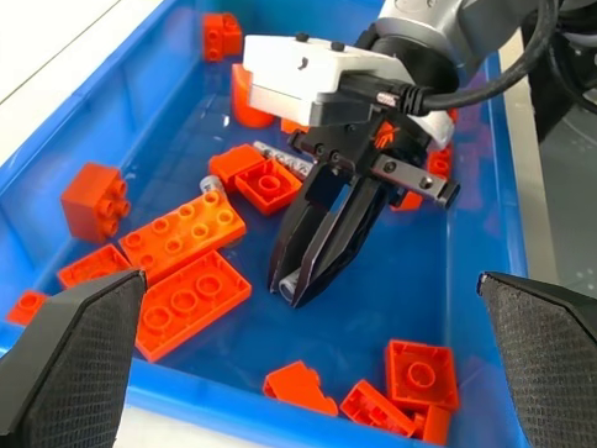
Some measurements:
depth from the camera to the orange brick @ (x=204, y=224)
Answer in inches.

About 9.9 in

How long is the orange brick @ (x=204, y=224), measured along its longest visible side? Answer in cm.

About 5.7 cm

